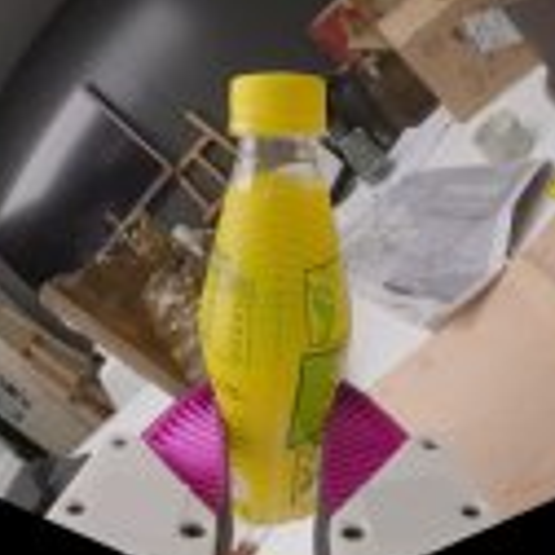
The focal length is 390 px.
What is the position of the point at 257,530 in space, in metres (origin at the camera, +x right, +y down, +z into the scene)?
(-0.025, 0.329, 0.415)

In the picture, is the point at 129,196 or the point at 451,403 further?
the point at 129,196

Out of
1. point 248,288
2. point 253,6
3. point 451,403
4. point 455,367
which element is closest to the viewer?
point 248,288

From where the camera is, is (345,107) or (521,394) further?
(345,107)

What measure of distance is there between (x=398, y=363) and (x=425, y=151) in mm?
526

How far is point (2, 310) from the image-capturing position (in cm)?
253.9

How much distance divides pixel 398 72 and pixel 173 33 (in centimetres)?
141.4

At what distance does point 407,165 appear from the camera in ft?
2.62

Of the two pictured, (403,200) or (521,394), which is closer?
(521,394)

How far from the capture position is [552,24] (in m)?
0.30

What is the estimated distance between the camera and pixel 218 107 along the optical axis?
2211mm

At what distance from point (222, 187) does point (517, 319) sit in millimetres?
2270

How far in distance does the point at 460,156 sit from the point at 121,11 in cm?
240.6

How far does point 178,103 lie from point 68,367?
80.12 inches

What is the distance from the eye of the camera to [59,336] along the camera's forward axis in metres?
2.81

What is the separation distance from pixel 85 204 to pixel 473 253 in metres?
2.49

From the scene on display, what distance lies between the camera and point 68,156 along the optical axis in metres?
2.21

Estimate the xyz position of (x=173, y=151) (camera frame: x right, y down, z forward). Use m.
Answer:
(-0.665, -0.790, 2.308)

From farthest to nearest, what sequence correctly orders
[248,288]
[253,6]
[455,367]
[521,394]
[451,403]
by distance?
[253,6] > [455,367] > [451,403] > [521,394] > [248,288]

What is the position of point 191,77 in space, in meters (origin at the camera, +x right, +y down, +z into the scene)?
(-0.542, -1.235, 2.129)

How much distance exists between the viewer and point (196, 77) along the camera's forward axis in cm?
213.0

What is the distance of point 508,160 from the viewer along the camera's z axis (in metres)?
0.47

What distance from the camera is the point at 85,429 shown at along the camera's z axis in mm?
2650
